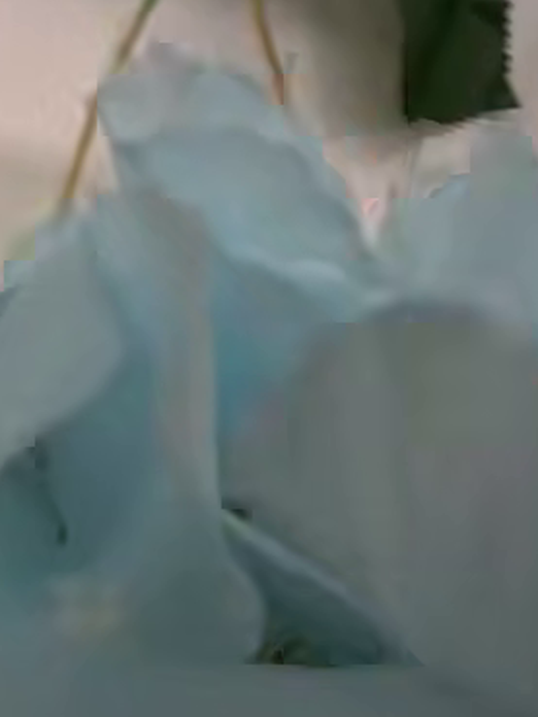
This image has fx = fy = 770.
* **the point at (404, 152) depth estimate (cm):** 28.9
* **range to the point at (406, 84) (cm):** 25.7
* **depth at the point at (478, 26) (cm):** 27.0
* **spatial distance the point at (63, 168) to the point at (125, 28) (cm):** 5.3
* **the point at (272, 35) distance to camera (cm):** 28.4
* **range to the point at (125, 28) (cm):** 28.3
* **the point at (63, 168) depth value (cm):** 29.0
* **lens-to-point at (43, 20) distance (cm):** 28.2
